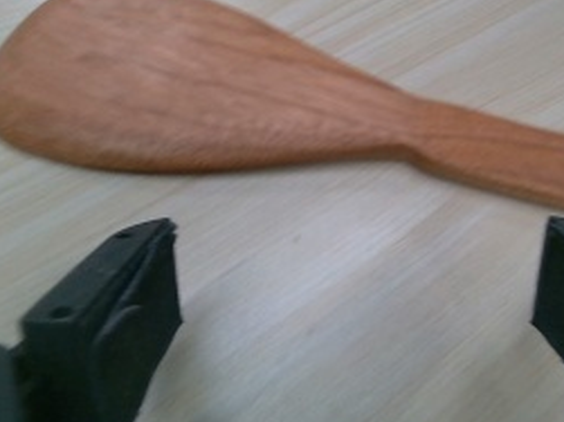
the spatula seen at x=284, y=115 z distance from camera - 13.9 centimeters.
point x=311, y=333 z distance from camera - 11.8 centimeters.
point x=506, y=81 z distance from camera - 16.1 centimeters.
point x=450, y=43 z distance from camera - 16.9 centimeters.
point x=342, y=367 z distance from camera - 11.4 centimeters.
point x=23, y=297 z distance from camera - 11.9 centimeters.
